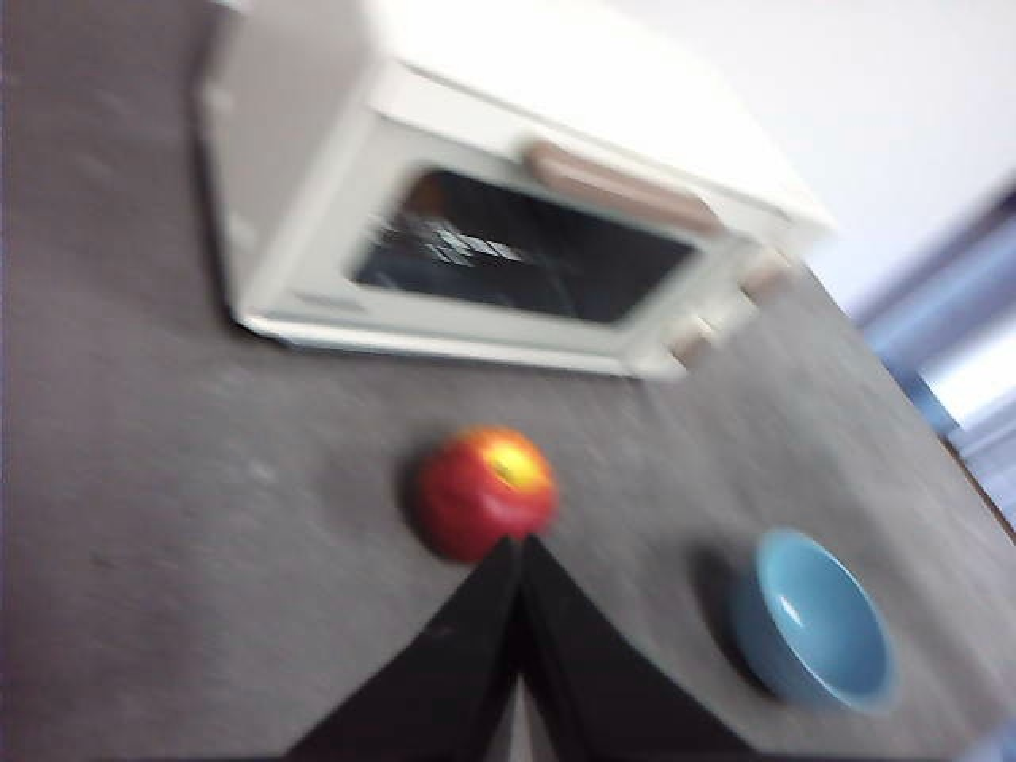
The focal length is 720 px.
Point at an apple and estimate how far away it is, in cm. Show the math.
Location: (484, 488)
Opposite edges: (419, 519), (546, 461)
Apparent span = sqrt((546 - 419)^2 + (519 - 461)^2) = 140 px
Real span: about 7.7 cm
Depth = focal length * real span / apparent span = 720 * 7.7 / 140 = 39.6 cm
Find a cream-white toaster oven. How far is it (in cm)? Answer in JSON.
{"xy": [510, 181], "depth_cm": 36.5}
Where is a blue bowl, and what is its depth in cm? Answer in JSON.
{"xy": [810, 631], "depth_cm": 53.1}
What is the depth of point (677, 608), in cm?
49.0
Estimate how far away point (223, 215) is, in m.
0.42
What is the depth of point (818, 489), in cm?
70.5
